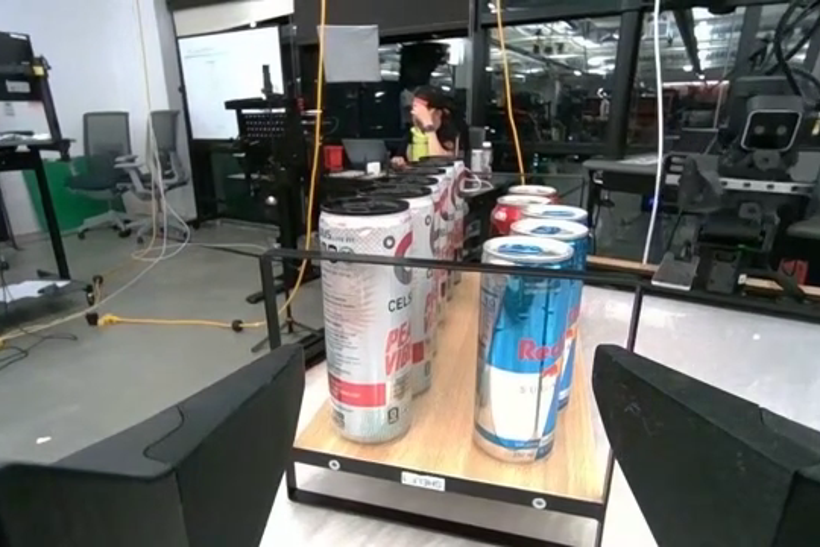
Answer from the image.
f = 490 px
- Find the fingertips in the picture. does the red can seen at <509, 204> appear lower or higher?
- higher
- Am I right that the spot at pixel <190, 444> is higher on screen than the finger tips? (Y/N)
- N
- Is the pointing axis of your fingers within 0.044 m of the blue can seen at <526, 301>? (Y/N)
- N
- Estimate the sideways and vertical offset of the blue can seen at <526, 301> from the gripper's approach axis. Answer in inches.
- right by 2.3 in; down by 2.0 in
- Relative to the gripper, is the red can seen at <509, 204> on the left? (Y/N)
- N
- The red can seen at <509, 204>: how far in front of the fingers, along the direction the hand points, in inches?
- about 15.4 in
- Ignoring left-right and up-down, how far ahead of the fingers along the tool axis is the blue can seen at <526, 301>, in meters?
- about 0.155 m
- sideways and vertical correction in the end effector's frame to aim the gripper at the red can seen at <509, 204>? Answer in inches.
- right by 3.8 in; down by 1.7 in
